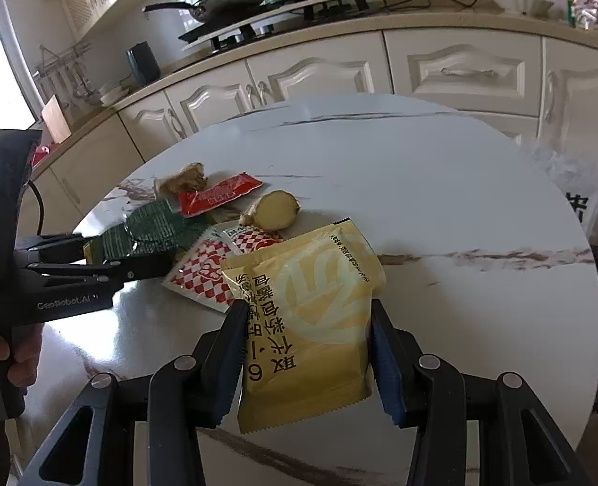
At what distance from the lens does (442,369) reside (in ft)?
0.24

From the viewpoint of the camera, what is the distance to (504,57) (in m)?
0.48

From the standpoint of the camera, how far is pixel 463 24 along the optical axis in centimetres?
47.4

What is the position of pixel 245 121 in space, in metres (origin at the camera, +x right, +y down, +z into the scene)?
(-0.085, -0.190, 0.428)

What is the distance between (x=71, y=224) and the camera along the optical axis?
105.9 centimetres

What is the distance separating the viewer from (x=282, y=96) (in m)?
0.84

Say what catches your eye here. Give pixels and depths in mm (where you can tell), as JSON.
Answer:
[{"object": "yellow packet", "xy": [307, 307], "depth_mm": 111}, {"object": "red sachet", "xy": [217, 194], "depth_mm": 261}, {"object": "checked sachets", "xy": [203, 274], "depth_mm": 202}, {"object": "green wrapper", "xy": [142, 231]}]

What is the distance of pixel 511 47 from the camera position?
453 millimetres

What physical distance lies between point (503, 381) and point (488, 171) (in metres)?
0.20

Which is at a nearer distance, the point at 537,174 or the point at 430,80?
the point at 537,174

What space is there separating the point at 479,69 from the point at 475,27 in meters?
0.12

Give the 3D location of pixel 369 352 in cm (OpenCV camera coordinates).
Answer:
(2.6, 4.0, 10.0)

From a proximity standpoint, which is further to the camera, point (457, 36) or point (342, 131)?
point (457, 36)

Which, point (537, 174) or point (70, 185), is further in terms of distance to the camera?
point (70, 185)

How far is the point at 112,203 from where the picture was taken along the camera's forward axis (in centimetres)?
38.0

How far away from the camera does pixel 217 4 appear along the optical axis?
78.6cm

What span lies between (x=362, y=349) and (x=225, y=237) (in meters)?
0.15

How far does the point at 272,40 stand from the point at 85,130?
1.00 m
